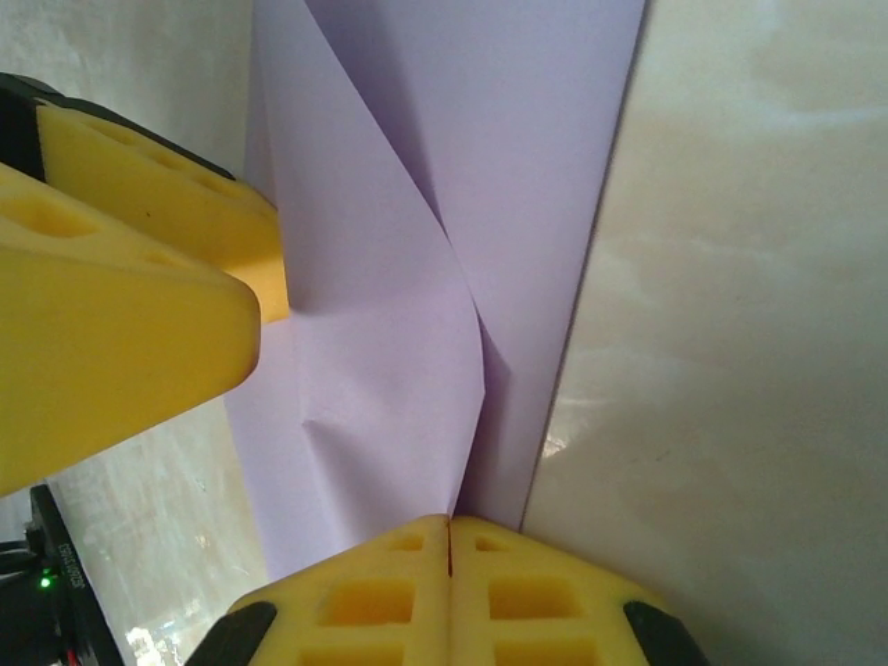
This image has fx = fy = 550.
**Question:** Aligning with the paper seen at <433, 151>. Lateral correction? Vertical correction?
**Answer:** 0.1 in left, then 2.4 in up.

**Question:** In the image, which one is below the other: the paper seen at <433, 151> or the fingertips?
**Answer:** The fingertips.

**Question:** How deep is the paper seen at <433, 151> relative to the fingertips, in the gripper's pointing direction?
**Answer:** 1.0 in.

